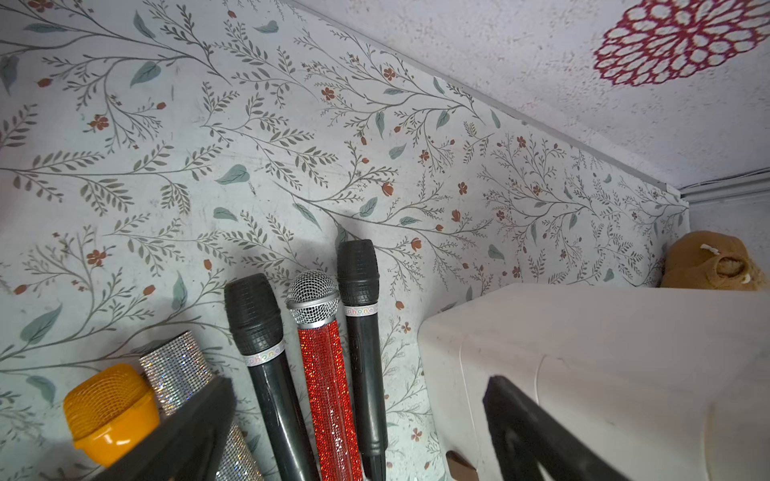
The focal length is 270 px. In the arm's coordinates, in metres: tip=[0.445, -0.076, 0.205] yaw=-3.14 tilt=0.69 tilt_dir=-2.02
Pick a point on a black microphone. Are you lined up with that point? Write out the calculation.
Black microphone: at (252, 309)
Spot straight below the gripper: (306, 320)
Error right in the picture ≈ -0.046 m
Error up in the picture ≈ 0.011 m
Picture right, in the arm's axes = (cos(yaw), sin(yaw)) = (cos(-3.14), sin(-3.14)) = (-1.000, -0.002)
Picture up, in the arm's axes = (-sin(yaw), cos(yaw)) = (0.002, -1.000)
Move = error right × picture right + error up × picture up = -0.046 × (-1.000, -0.002) + 0.011 × (0.002, -1.000) = (0.046, -0.011) m
New position = tip + move = (0.445, -0.076) + (0.046, -0.011) = (0.491, -0.087) m
Distance to move = √(0.046² + (-0.011)²) = 0.047 m
Lined up (within 0.02 m)? 0.047 ≥ 0.02, so no
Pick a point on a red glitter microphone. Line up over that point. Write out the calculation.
Red glitter microphone: at (314, 294)
Spot straight below the gripper: (306, 320)
Error right in the picture ≈ 0.006 m
Error up in the picture ≈ 0.022 m
Picture right, in the arm's axes = (cos(yaw), sin(yaw)) = (cos(-3.14), sin(-3.14)) = (-1.000, -0.002)
Picture up, in the arm's axes = (-sin(yaw), cos(yaw)) = (0.002, -1.000)
Move = error right × picture right + error up × picture up = 0.006 × (-1.000, -0.002) + 0.022 × (0.002, -1.000) = (-0.006, -0.022) m
New position = tip + move = (0.445, -0.076) + (-0.006, -0.022) = (0.439, -0.098) m
Distance to move = √((-0.006)² + (-0.022)²) = 0.023 m
Lined up to begin with (within 0.02 m)? 0.023 ≥ 0.02, so no
